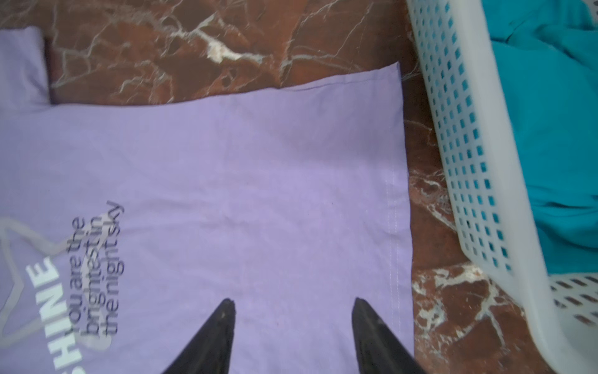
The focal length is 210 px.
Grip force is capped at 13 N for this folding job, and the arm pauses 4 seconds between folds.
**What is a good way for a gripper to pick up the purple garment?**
Pinch the fabric at an edge

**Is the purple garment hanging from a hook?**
No, it's lying flat

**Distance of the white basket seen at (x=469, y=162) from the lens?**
6.0 in

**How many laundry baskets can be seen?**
There is one basket in view.

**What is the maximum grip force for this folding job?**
The grip force is capped at 13 N.

